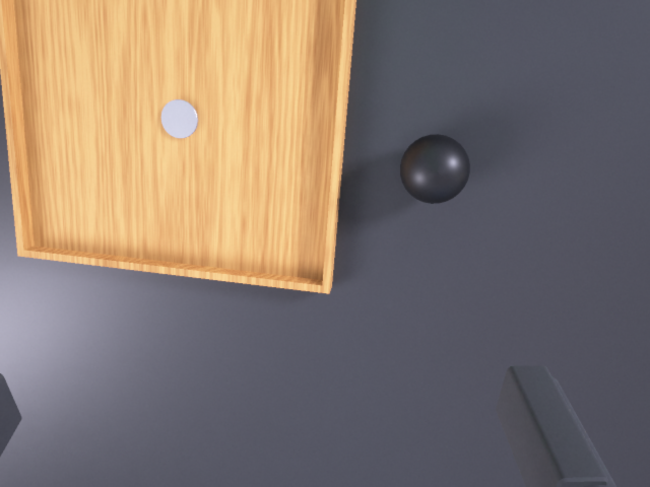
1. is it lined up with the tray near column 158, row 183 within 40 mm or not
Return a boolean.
false
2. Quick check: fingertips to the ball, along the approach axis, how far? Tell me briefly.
The ball: 173 mm.
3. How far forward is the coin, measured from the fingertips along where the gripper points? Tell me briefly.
238 mm more.
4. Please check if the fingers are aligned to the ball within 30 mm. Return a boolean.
false
